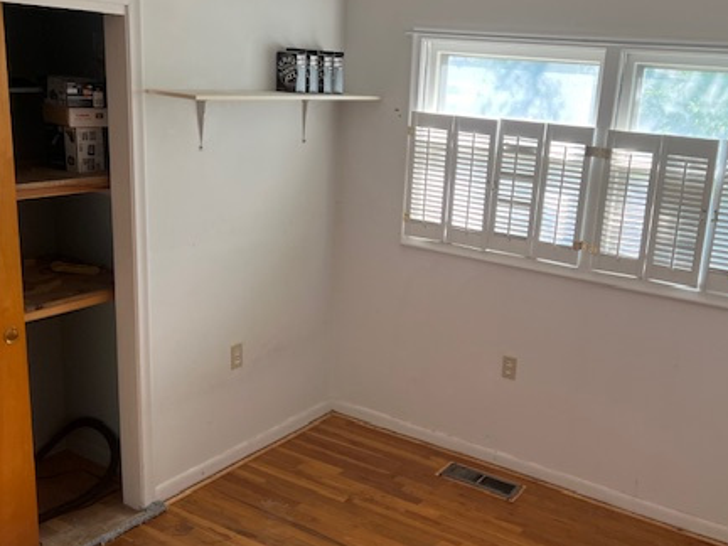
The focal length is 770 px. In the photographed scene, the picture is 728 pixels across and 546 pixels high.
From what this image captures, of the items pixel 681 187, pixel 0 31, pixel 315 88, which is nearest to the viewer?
pixel 0 31

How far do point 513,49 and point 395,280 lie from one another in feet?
4.15

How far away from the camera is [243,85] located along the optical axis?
336 cm

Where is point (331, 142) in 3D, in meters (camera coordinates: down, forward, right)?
(-0.66, 3.94, -0.16)

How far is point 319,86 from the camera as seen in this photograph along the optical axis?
141 inches

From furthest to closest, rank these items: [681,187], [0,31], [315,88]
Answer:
[315,88] → [681,187] → [0,31]

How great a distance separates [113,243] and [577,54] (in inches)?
81.7

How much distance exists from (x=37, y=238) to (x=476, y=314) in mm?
2010

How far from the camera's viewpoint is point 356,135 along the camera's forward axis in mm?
3919

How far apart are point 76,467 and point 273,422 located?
3.05ft

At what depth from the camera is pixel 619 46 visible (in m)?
3.10

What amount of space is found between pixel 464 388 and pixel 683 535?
3.96 feet

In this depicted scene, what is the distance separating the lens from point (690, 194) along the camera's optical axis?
9.87 ft

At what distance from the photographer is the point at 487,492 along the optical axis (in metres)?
3.55

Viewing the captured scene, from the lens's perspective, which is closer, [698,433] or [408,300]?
[698,433]

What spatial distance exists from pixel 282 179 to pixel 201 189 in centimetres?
51

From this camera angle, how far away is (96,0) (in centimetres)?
271

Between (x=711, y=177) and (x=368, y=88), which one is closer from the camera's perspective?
(x=711, y=177)

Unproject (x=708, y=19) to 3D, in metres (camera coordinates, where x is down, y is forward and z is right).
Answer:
(-0.98, 2.89, 1.33)

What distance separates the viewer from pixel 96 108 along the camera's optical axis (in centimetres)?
303

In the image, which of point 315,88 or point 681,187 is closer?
point 681,187

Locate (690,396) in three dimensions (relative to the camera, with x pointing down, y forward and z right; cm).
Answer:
(53, 317, 139)

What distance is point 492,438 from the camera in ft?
12.4
